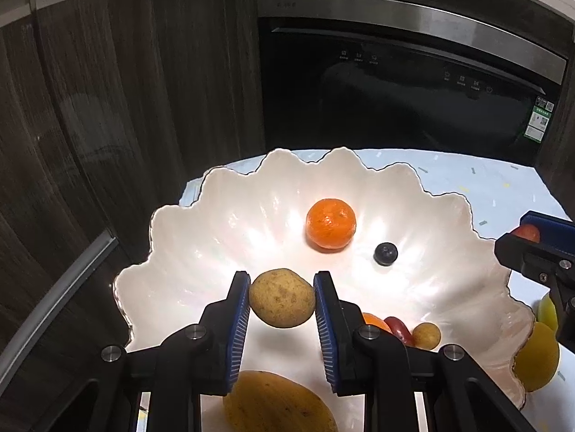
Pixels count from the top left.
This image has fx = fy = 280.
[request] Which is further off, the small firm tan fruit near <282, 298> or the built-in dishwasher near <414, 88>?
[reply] the built-in dishwasher
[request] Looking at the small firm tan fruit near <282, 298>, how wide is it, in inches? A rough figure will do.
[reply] ~1 inch
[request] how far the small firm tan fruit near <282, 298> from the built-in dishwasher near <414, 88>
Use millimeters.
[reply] ~469 millimeters
